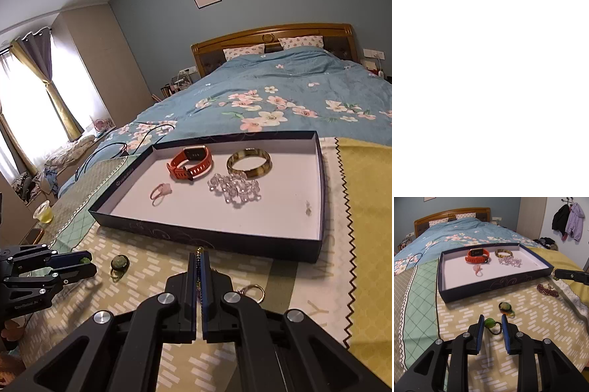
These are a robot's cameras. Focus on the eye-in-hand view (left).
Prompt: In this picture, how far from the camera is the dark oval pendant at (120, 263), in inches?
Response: 8.1 inches.

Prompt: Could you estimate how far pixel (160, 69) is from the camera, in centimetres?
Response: 238.8 centimetres.

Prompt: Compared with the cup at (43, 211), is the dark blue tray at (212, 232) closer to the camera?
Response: Yes.

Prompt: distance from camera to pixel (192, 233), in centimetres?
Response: 18.4 centimetres.

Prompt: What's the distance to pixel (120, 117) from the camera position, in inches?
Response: 94.0 inches.

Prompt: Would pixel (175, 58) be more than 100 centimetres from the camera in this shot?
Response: Yes.

